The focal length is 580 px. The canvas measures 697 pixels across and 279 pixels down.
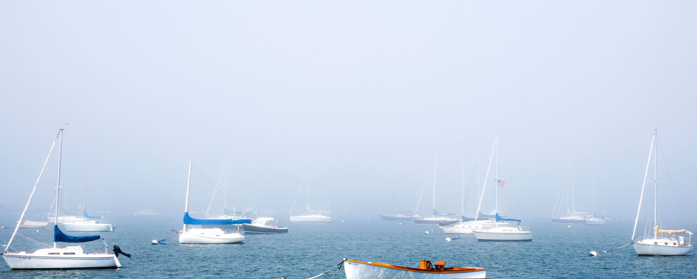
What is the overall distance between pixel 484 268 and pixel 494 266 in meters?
12.3

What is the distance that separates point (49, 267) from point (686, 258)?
76421mm

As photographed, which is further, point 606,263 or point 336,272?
point 606,263

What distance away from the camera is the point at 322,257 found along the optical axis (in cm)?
7862

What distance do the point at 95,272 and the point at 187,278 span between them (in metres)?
10.1

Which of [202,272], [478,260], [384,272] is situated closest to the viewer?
[384,272]

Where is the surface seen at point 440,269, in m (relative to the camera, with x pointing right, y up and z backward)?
(8.39, -11.85, -52.07)

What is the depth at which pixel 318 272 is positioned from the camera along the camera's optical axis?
201 ft

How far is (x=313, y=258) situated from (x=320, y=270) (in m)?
14.9

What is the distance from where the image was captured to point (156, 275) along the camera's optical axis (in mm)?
58483

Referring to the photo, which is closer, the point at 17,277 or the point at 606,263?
the point at 17,277

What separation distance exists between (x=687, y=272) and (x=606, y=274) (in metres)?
9.59

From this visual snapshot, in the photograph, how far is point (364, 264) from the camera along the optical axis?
1971 inches

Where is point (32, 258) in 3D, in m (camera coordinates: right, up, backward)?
(-30.17, -11.46, -58.33)

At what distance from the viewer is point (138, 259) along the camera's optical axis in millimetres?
72387

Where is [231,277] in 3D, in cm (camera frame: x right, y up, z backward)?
(-1121, -1344, -5733)

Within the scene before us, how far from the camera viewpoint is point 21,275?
5595 centimetres

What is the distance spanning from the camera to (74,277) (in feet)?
182

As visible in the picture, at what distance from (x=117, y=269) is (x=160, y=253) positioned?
61.9ft

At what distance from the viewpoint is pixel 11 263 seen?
2297 inches

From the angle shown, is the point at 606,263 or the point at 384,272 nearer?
the point at 384,272

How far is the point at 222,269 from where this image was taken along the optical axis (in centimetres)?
6385

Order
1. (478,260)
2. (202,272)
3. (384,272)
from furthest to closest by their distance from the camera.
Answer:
(478,260) → (202,272) → (384,272)
